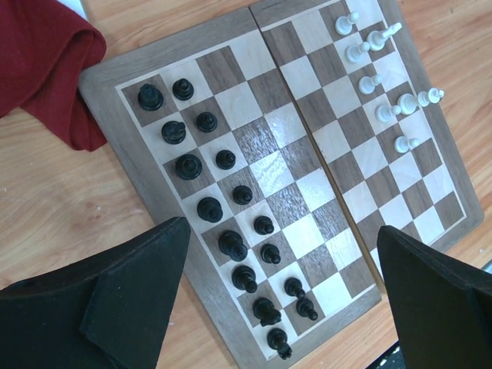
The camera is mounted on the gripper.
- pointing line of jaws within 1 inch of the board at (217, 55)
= nope
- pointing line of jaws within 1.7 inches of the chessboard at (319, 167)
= nope
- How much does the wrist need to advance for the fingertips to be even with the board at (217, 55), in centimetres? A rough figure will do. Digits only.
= 16
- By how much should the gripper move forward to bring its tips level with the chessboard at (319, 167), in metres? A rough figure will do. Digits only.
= 0.12
